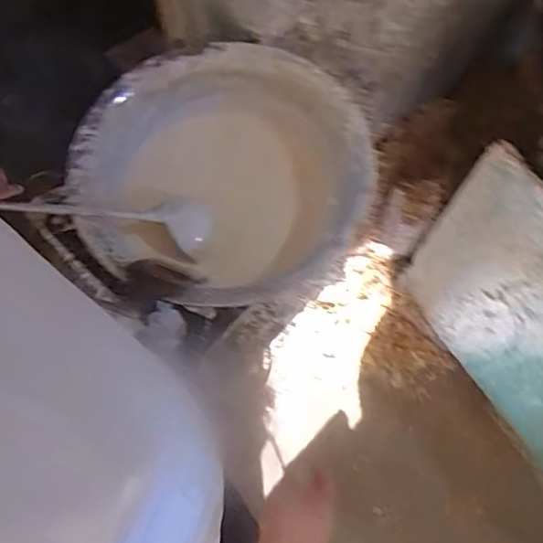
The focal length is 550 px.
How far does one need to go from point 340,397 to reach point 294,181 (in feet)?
2.198

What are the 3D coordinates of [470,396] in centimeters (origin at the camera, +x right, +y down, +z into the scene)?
(46.6, 29.2, 129.3)

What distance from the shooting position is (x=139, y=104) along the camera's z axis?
81.3 cm

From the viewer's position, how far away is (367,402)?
1.307 m

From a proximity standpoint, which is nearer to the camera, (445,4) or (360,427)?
(445,4)

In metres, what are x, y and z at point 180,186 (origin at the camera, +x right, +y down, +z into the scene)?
(-0.136, -0.127, 0.826)

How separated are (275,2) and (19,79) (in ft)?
3.264

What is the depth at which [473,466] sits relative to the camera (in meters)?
1.240

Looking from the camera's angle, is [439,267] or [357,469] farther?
[357,469]

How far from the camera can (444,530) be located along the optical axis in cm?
120.5

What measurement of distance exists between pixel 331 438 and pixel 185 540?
2.905ft

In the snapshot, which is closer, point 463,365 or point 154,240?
point 154,240

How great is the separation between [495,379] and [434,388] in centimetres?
16.6

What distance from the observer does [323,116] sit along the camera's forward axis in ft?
2.665

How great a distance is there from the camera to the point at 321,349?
53.02 inches

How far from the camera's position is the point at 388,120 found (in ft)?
4.433

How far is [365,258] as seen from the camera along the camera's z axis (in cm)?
134.5

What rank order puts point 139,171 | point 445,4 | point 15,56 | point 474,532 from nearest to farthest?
point 139,171 < point 445,4 < point 474,532 < point 15,56

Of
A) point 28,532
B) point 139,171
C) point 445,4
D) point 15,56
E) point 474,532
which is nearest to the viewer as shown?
point 28,532

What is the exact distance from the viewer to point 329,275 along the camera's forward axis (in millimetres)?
1144

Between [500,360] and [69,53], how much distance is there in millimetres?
1311

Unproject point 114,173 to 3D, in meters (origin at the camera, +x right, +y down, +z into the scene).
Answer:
(-0.228, -0.143, 0.802)

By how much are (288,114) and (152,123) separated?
0.668ft
